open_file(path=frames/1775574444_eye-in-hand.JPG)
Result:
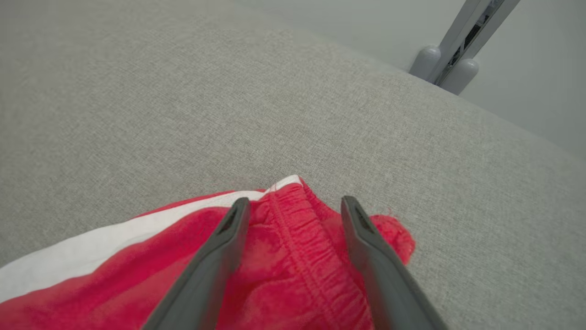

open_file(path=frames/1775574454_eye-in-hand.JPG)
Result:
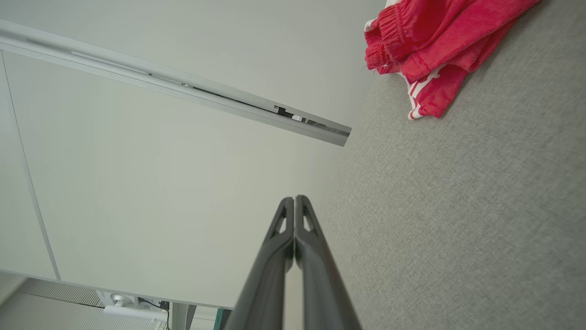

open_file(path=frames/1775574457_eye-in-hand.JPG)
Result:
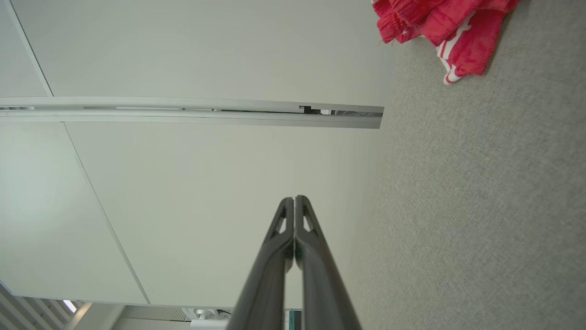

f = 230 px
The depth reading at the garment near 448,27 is 16.4 cm.
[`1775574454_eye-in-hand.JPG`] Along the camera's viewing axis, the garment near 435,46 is 18.6 cm out.
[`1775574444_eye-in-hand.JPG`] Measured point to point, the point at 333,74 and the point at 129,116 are 18.3 cm apart.
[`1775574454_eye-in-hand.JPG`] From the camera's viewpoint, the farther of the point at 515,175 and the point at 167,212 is the point at 167,212.
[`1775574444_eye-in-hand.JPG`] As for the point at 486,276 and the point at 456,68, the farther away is the point at 456,68.
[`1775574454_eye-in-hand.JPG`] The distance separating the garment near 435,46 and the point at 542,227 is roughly 15.8 cm.
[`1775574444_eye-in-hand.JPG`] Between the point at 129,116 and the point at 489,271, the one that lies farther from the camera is the point at 129,116.
